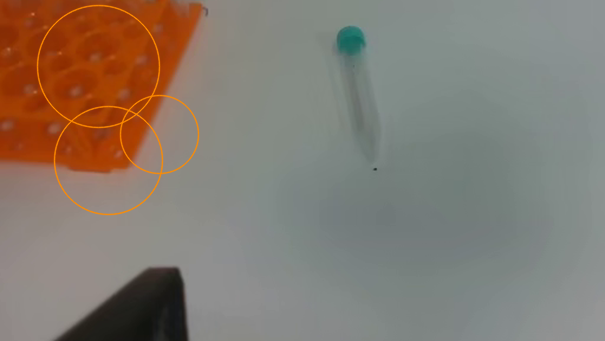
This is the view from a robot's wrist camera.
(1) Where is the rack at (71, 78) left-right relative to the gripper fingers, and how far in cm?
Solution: 18.9 left
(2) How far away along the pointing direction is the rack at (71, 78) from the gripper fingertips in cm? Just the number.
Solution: 34.6
